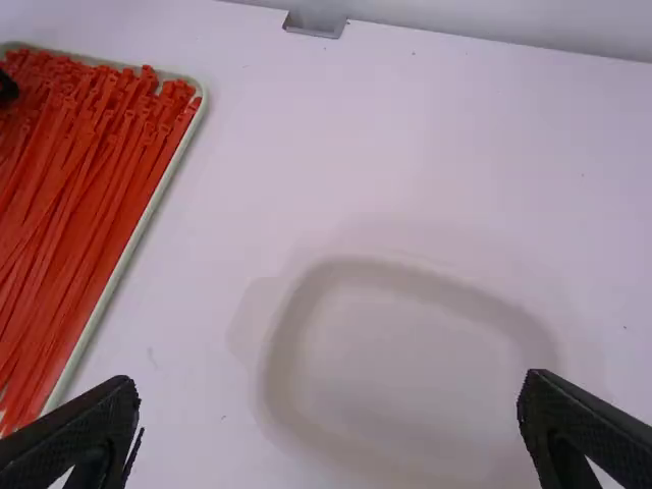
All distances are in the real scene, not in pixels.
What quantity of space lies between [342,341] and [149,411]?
14.9 centimetres

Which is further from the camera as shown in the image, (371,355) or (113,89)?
(113,89)

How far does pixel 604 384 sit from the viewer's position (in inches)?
10.70

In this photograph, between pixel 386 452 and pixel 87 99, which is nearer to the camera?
pixel 386 452

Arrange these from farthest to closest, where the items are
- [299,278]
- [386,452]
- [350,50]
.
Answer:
[350,50], [299,278], [386,452]

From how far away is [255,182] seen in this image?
0.35m

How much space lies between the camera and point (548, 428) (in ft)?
0.27

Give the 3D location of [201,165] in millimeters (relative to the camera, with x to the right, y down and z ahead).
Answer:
(-115, -76, 363)

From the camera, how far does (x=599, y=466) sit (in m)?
0.07

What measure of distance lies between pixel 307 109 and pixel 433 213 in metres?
0.16

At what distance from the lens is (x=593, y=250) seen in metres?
0.31

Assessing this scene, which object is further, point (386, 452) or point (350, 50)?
point (350, 50)

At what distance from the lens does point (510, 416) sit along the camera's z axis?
26.8 cm

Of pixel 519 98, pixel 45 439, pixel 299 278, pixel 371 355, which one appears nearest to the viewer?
pixel 45 439

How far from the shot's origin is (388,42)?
1.325ft

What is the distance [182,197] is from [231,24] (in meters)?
0.21

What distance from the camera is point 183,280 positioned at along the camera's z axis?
0.32 m

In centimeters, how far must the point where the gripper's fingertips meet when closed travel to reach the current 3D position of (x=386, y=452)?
20.3

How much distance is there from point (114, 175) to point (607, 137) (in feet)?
1.42

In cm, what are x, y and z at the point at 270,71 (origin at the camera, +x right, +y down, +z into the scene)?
(-5.7, -17.8, 39.9)

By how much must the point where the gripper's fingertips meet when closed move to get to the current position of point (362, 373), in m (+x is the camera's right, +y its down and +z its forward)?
(0.024, 0.054, 0.192)

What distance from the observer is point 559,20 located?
1.234 ft

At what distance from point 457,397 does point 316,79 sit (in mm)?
310

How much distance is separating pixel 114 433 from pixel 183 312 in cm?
23.8

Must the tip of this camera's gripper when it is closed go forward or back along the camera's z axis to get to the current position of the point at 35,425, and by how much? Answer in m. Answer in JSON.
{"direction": "back", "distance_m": 0.026}

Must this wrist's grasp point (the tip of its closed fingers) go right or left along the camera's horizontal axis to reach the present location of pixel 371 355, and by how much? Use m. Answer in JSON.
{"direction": "right", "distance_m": 0.031}

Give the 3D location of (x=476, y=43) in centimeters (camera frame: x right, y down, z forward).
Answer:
(14.9, -20.5, 39.5)
